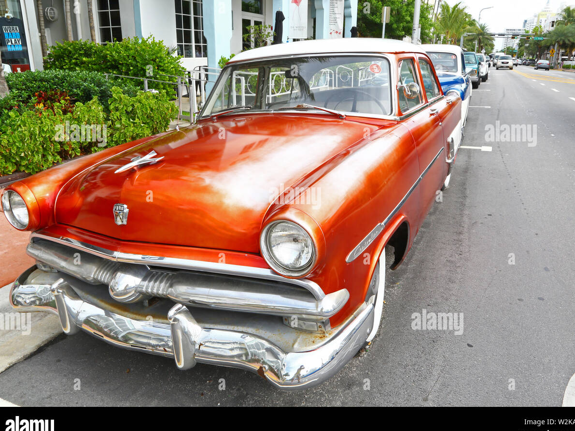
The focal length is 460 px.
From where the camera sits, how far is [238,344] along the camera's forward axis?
2005mm

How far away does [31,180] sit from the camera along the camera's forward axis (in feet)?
8.76

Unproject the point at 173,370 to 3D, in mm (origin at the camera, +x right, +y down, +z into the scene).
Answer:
(-639, 873, 2584)

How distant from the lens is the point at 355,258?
6.90 feet

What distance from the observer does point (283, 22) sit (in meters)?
12.7

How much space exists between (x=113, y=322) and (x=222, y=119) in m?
1.84

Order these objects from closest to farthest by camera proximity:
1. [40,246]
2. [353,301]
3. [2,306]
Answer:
[353,301]
[40,246]
[2,306]

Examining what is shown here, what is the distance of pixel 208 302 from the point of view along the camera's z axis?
6.66ft

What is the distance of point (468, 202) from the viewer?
5.34 m

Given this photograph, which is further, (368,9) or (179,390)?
(368,9)

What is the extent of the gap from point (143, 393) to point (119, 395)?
0.38 feet

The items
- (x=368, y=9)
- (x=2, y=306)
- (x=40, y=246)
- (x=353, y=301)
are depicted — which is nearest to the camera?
(x=353, y=301)

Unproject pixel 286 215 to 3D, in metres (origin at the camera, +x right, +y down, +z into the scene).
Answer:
(-0.01, 0.00, 1.84)

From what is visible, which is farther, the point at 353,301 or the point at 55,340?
the point at 55,340

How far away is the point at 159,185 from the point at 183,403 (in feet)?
3.63

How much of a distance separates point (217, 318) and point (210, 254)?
0.32 metres

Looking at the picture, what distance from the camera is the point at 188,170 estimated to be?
2358 millimetres

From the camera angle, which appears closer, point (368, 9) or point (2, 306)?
point (2, 306)

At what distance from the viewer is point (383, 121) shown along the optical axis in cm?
308

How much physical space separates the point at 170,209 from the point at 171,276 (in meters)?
0.31

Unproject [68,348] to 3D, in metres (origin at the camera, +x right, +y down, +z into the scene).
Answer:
(-1.32, 0.80, 2.80)

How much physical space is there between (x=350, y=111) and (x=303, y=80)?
438 mm

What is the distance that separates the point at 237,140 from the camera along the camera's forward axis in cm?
278
